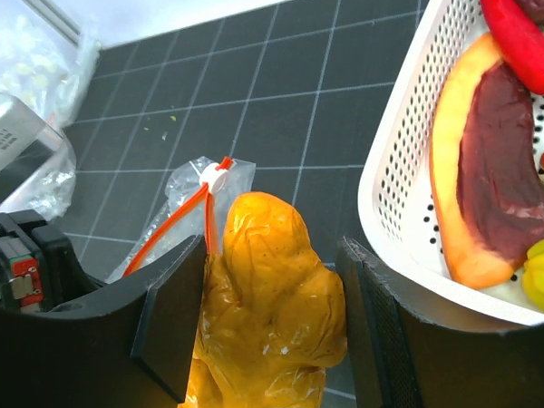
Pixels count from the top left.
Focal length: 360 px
Does the spot at <201, 316> appear closer to the camera than the spot at <243, 114> in this picture? True or false?
true
How far from the camera would you say the spot at <288, 269> is? Give it in centimeters. Digits only.
12.6
Which is the more distant of the spot at <162, 161> and the spot at <452, 231>?
spot at <162, 161>
